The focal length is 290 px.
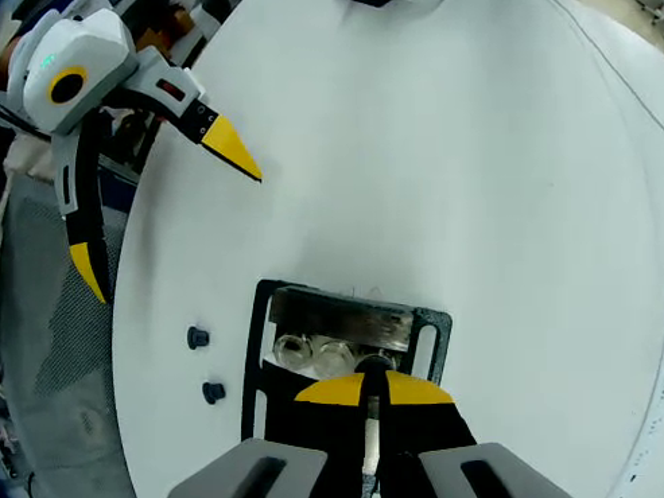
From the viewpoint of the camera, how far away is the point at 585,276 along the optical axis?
15.6cm

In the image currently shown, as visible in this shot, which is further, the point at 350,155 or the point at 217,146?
the point at 350,155

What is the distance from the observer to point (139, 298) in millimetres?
232

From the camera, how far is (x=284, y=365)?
145mm

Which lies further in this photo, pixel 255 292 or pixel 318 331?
pixel 255 292

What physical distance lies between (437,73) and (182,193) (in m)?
0.257

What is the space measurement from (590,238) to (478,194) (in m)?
0.108

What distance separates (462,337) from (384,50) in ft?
0.852

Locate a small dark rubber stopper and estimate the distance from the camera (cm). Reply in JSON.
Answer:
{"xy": [372, 368], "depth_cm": 12.2}

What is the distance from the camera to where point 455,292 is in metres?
0.178

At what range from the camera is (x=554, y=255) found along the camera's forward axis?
0.165 meters

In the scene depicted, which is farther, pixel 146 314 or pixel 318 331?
pixel 146 314

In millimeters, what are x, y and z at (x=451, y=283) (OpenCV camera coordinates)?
(80, 24, 180)

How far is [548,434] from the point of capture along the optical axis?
14.1 cm

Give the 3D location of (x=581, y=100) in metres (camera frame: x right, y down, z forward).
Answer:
(0.245, -0.151, 0.173)

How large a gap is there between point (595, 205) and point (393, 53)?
232 millimetres

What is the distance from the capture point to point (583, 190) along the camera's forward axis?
16.5cm

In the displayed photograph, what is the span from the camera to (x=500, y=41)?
0.200 m
